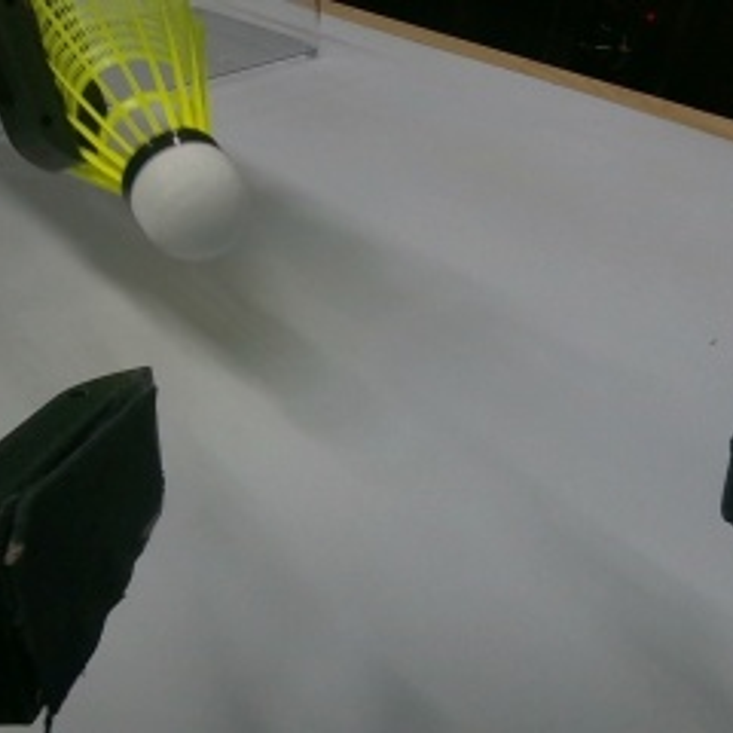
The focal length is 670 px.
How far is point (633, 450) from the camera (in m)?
0.19
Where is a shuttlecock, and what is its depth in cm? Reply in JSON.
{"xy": [120, 44], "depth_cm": 16.3}
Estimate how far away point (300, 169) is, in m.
0.32
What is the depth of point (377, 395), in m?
0.21
